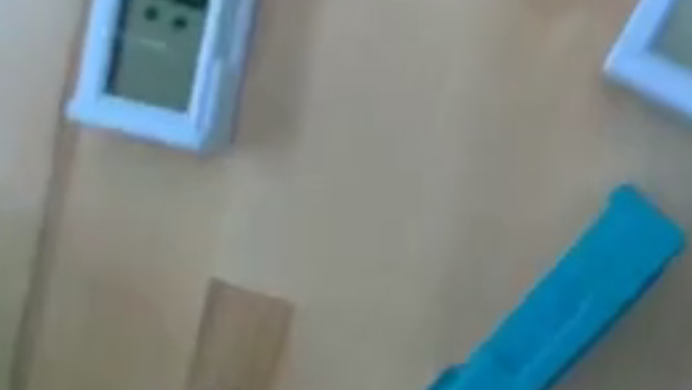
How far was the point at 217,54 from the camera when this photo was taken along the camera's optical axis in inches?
7.81

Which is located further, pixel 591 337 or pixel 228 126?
pixel 228 126

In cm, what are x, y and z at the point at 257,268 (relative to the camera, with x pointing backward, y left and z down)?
(-20.8, 2.1, 1.8)

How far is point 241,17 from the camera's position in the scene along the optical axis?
20.3 centimetres

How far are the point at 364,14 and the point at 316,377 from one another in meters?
0.085

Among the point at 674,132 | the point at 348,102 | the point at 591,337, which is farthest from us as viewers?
the point at 348,102

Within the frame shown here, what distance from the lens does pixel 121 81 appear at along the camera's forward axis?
203mm

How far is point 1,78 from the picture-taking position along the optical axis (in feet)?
0.745

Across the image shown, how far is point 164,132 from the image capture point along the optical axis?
199 mm

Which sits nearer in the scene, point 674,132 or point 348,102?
point 674,132

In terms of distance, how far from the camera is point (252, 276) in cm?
20.8

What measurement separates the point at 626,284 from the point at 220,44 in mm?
104

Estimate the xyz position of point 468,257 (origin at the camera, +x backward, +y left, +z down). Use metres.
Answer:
(-0.193, -0.028, 0.014)

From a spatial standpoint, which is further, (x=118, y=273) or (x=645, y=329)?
(x=118, y=273)

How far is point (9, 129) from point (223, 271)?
2.68 inches

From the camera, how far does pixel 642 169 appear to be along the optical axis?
18.3 cm

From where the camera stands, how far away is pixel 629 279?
151 mm

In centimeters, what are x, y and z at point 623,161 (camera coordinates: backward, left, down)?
(-18.4, -5.9, -0.7)

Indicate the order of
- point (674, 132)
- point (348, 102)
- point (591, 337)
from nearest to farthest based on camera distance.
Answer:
point (591, 337) < point (674, 132) < point (348, 102)

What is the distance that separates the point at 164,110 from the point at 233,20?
2.6cm

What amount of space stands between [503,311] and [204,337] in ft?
0.241

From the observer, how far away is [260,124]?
0.207 meters

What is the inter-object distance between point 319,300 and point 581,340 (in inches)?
2.76
